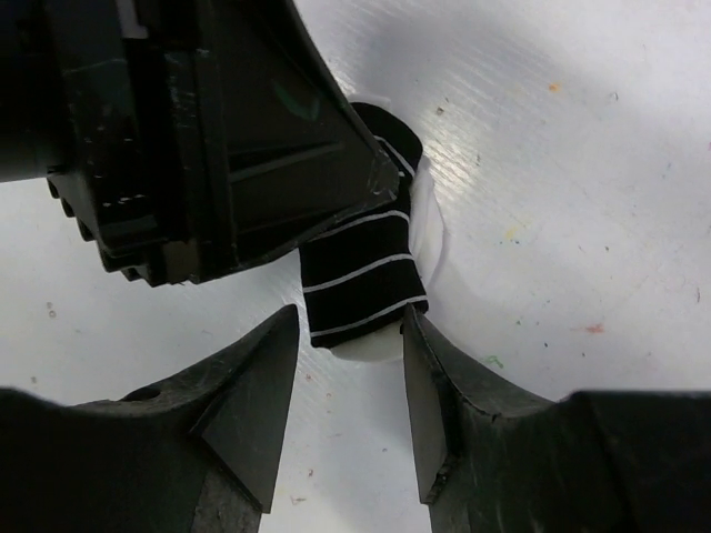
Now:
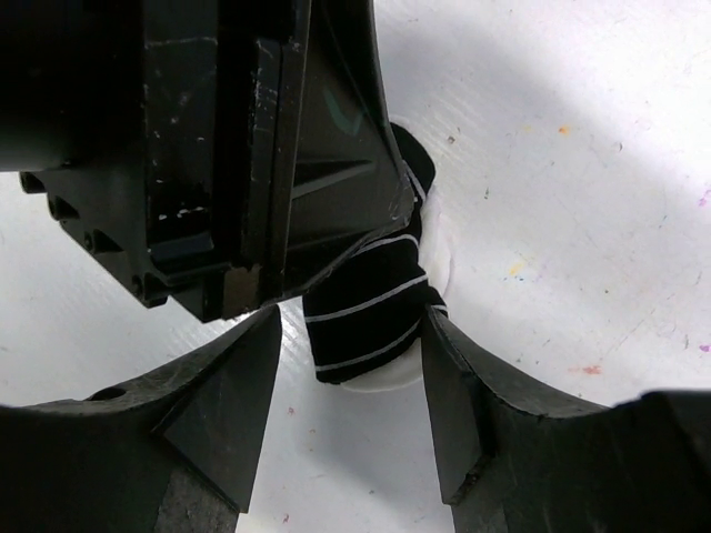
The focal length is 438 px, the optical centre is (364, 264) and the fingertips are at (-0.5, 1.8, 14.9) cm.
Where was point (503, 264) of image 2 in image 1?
[498, 229]
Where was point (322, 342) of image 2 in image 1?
[315, 310]
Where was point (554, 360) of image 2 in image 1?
[555, 320]
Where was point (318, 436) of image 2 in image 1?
[334, 400]
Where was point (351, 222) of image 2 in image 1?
[321, 200]
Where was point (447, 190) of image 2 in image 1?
[439, 161]
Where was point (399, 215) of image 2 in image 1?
[382, 190]
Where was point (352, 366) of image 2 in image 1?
[344, 332]
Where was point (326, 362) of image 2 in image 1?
[319, 328]
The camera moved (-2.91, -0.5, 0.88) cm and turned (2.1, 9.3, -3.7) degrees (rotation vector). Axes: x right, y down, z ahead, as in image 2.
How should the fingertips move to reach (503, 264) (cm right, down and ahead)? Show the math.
Same point in image 1: (498, 229)
Lens distortion: small
Without the rotation = (498, 229) rotated by (-2.1, -9.3, 3.7) degrees = (425, 252)
Parallax in x = 425 − 503 = -78 px
Pixels from centre = 425 − 364 = 61 px
Depth = (focal length × move right − pixels from centre × move ahead) ÷ parallax = (438 × (-2.91) − 61 × 0.88) ÷ (-78) = (-1274.58 − 53.68) ÷ (-78) = -1328.26 ÷ (-78) = 17.0 cm
Right of the camera = (x − centre x) × depth ÷ focal length = (503 − 364) × 17.0 ÷ 438 = 5.4 cm
Down from the camera = (y − centre y) × depth ÷ focal length = (264 − 264) × 17.0 ÷ 438 = 0.0 cm
From the fingertips = (right, down, depth) − fingertips = (5.4, 0.0, 17.0) − (-0.5, 1.8, 14.9) = (5.9, -1.8, 2.1) cm
Between the fingers? no
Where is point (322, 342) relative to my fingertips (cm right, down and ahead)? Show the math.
Same point in image 1: (315, 310)
Lens distortion: small
Without the rotation = (315, 310) rotated by (-2.1, -9.3, 3.7) degrees = (237, 322)
Parallax in x = 237 − 322 = -85 px
Pixels from centre = 237 − 364 = -127 px
Depth = (focal length × move right − pixels from centre × move ahead) ÷ parallax = (438 × (-2.91) − (-127) × 0.88) ÷ (-85) = (-1274.58 − (-111.76)) ÷ (-85) = -1162.82 ÷ (-85) = 13.7 cm
Right of the camera = (x − centre x) × depth ÷ focal length = (322 − 364) × 13.7 ÷ 438 = -1.3 cm
Down from the camera = (y − centre y) × depth ÷ focal length = (342 − 264) × 13.7 ÷ 438 = 2.4 cm
From the fingertips = (right, down, depth) − fingertips = (-1.3, 2.4, 13.7) − (-0.5, 1.8, 14.9) = (-0.8, 0.6, -1.2) cm
Between the fingers? yes
